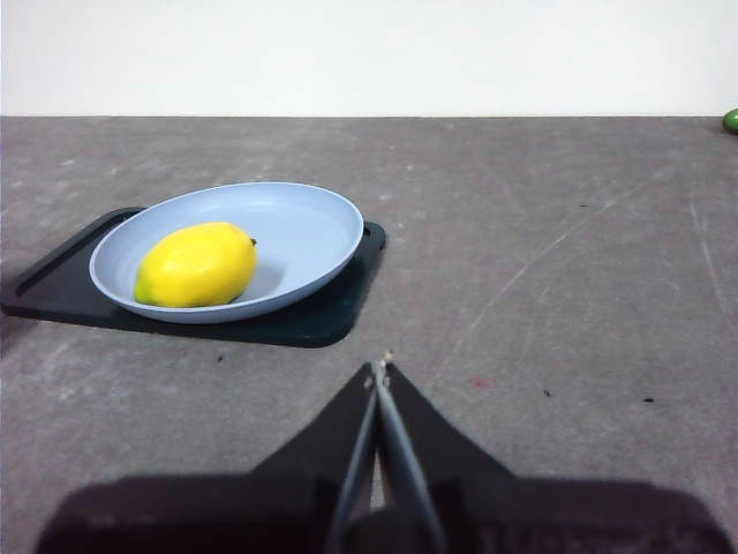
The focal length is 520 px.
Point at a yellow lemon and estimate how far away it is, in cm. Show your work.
Pixel: (197, 263)
Edge pixels: (194, 225), (194, 306)
Apparent span = 306 - 225 = 81 px
Physical span ~ 5.4 cm
Depth = focal length * physical span / apparent span = 520 * 5.4 / 81 = 34.7 cm
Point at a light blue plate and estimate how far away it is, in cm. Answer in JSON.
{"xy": [301, 225], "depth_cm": 44.4}
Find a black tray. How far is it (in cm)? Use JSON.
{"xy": [323, 317], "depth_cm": 34.8}
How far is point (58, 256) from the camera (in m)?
0.43
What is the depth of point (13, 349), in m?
0.35
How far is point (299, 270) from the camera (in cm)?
39.4
